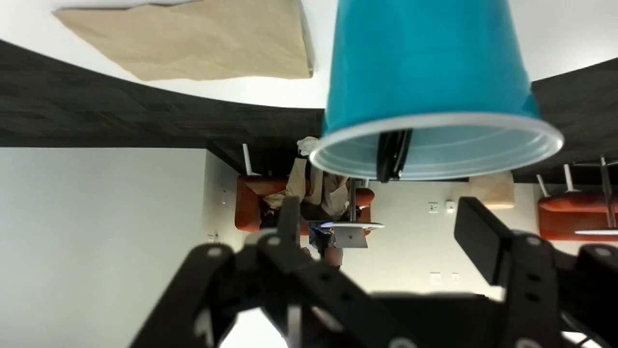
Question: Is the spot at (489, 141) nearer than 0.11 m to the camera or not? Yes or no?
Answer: no

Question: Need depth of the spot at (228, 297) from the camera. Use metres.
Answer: I'd estimate 0.11 m.

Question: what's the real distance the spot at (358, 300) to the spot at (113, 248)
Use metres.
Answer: Estimated: 3.75 m.

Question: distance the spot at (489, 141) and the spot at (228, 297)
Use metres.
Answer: Roughly 0.13 m in a straight line.

